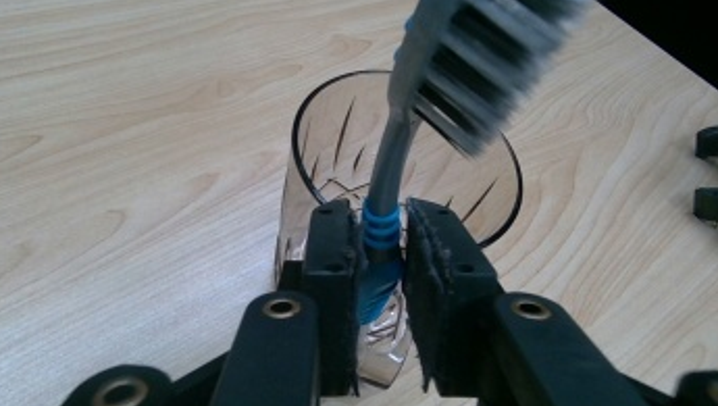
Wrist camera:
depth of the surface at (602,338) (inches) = 9.7
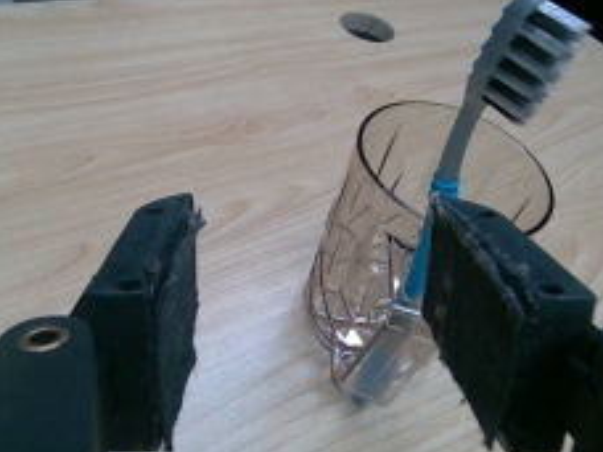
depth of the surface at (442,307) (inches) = 3.9
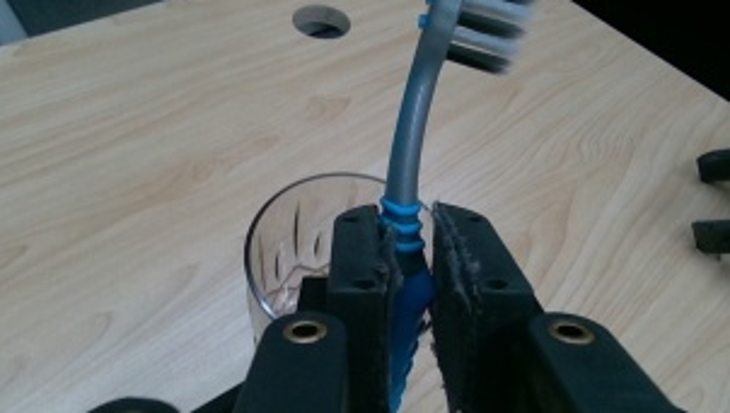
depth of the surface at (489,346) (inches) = 3.1
